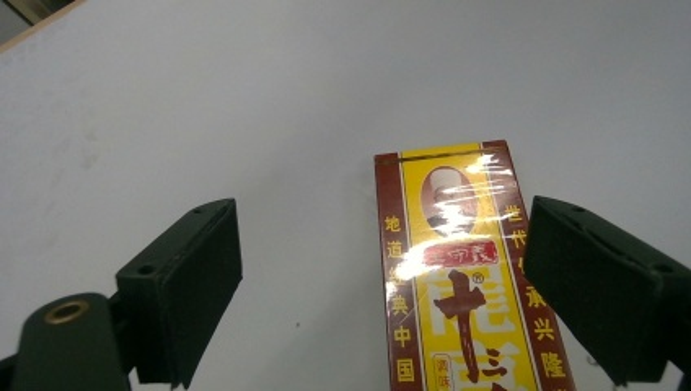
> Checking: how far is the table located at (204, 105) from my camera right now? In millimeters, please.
about 229 mm
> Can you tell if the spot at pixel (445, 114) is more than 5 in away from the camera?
yes
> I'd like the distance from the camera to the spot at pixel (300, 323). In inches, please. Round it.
about 6 in
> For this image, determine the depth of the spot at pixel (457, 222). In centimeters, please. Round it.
about 14 cm
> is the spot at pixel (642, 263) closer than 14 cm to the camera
yes
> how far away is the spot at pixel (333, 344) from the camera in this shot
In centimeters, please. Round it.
about 15 cm
